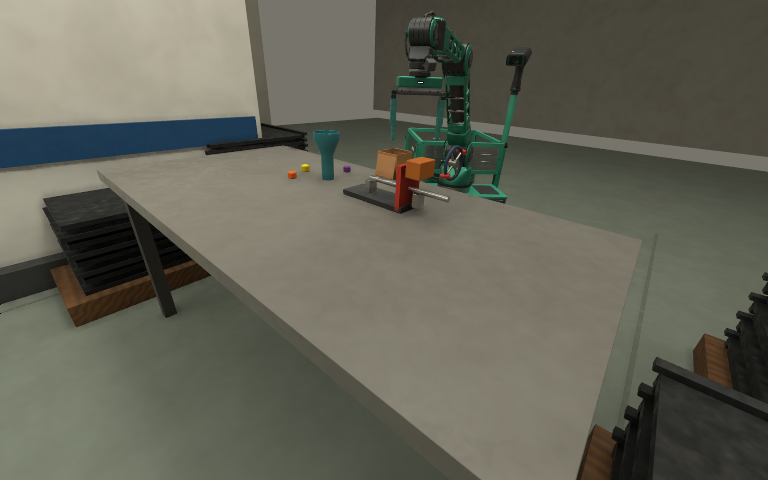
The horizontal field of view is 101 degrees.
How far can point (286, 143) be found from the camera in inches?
116.45

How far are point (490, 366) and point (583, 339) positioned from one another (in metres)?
0.21

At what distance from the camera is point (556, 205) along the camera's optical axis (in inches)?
152.18

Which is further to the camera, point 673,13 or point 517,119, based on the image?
point 517,119

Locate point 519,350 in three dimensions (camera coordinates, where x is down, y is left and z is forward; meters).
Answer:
(0.200, -0.245, 0.572)

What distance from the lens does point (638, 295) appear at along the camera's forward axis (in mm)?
2229

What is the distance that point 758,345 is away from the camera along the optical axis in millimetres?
1364

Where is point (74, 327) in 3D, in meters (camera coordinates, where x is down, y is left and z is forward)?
(0.477, 1.688, 1.729)

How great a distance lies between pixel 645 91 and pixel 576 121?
173.5 centimetres

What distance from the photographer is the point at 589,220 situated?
3.47 metres

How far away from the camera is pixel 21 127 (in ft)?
5.82

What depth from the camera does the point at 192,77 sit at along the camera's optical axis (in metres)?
2.31

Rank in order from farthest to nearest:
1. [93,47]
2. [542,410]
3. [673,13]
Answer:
1. [673,13]
2. [93,47]
3. [542,410]

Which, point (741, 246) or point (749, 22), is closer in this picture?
point (741, 246)

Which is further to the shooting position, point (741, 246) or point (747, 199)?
point (747, 199)

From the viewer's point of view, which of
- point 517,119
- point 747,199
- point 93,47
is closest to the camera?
point 93,47

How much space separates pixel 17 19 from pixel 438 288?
2557 millimetres

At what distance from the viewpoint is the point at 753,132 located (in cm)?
774.2

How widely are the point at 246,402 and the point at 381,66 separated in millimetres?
15195

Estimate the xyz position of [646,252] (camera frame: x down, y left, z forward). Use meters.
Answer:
(0.112, -2.346, 2.833)

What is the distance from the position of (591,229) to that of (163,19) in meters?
2.77

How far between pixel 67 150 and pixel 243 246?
1947 mm

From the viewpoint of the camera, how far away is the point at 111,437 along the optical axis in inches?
48.16
